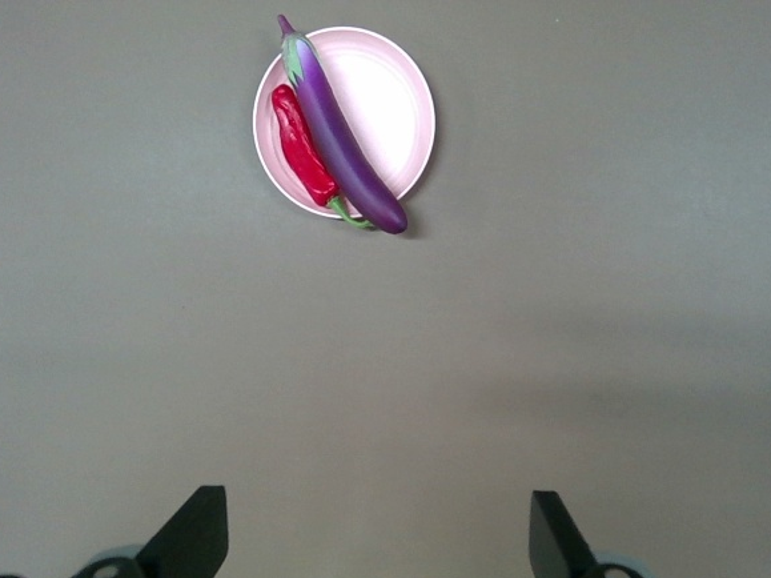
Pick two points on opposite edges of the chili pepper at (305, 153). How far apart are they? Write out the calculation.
True span ≈ 15.3 cm
Edges: (271, 94), (344, 219)
Span in pixels = √((344 − 271)² + (219 − 94)²) = 145 px
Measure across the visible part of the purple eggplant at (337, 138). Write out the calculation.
True span ≈ 22.2 cm
Edges: (282, 39), (389, 232)
Span in pixels = √((389 − 282)² + (232 − 39)²) = 221 px
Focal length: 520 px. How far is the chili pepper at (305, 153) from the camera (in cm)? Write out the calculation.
Distance = focal length × true span / span in pixels = 520 × 15.3 / 145 = 54.9 cm
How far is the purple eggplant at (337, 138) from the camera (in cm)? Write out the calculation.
Distance = focal length × true span / span in pixels = 520 × 22.2 / 221 = 52.2 cm
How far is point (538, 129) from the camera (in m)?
0.568
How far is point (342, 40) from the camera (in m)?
0.548
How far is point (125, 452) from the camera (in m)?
0.661
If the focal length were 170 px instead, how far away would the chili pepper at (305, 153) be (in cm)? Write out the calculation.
Distance = focal length × true span / span in pixels = 170 × 15.3 / 145 = 17.9 cm
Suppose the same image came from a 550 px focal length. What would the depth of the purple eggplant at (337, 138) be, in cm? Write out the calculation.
Distance = focal length × true span / span in pixels = 550 × 22.2 / 221 = 55.2 cm
